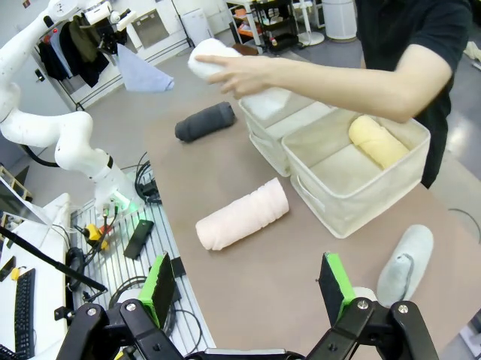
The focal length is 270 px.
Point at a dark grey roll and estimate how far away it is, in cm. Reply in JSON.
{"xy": [216, 118], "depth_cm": 87.5}
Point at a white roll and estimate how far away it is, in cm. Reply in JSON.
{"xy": [251, 213], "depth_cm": 59.1}
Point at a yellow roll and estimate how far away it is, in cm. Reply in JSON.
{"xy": [368, 135], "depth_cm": 61.8}
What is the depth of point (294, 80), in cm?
43.1
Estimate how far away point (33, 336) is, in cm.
67.3
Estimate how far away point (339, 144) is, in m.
0.685
